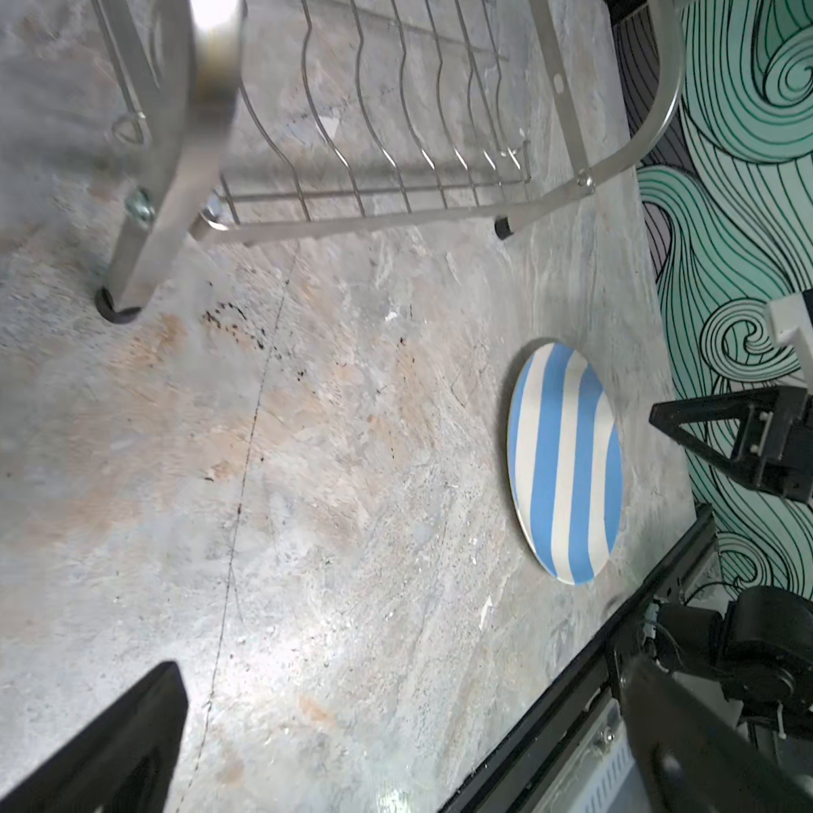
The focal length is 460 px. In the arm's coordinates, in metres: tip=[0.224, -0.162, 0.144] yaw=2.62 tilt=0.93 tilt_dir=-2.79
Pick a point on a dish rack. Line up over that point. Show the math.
Dish rack: at (393, 142)
Spot straight below the gripper: (188, 595)
Gap right in the picture: about 0.109 m
Gap up in the picture: about 0.267 m
Picture right, in the arm's axes = (cos(yaw), sin(yaw)) = (cos(2.62), sin(2.62)) = (-0.867, 0.498)
Picture up, in the arm's axes = (-sin(yaw), cos(yaw)) = (-0.498, -0.867)
Move = gap right * picture right + gap up * picture up = 0.109 * (-0.867, 0.498) + 0.267 * (-0.498, -0.867) = (-0.227, -0.177) m
New position = tip + move = (0.224, -0.162) + (-0.227, -0.177) = (-0.003, -0.339) m
Length of the move = sqrt((-0.227)^2 + (-0.177)^2) = 0.288 m
Already lined up (within 0.02 m)? 0.288 >= 0.02, so no
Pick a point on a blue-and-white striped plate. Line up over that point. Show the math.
Blue-and-white striped plate: at (565, 444)
Spot straight below the gripper: (188, 595)
Gap right in the picture: about 0.325 m
Gap up in the picture: about 0.091 m
Picture right, in the arm's axes = (cos(yaw), sin(yaw)) = (cos(2.62), sin(2.62)) = (-0.867, 0.498)
Picture up, in the arm's axes = (-sin(yaw), cos(yaw)) = (-0.498, -0.867)
Move = gap right * picture right + gap up * picture up = 0.325 * (-0.867, 0.498) + 0.091 * (-0.498, -0.867) = (-0.327, 0.083) m
New position = tip + move = (0.224, -0.162) + (-0.327, 0.083) = (-0.103, -0.079) m
Length of the move = sqrt((-0.327)^2 + 0.083^2) = 0.337 m
Already lined up (within 0.02 m)? 0.337 >= 0.02, so no
